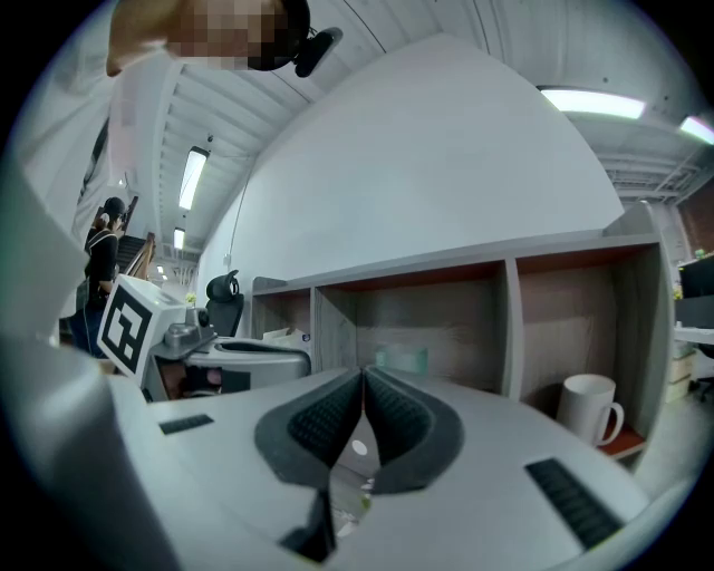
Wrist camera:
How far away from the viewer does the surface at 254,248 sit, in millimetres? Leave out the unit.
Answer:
853
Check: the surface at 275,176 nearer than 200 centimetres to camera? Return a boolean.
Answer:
true
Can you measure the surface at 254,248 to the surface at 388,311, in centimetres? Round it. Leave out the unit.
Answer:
86
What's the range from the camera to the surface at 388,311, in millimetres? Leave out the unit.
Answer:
362
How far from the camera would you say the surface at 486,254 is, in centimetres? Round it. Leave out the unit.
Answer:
16
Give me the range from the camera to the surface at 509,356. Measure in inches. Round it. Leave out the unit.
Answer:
6
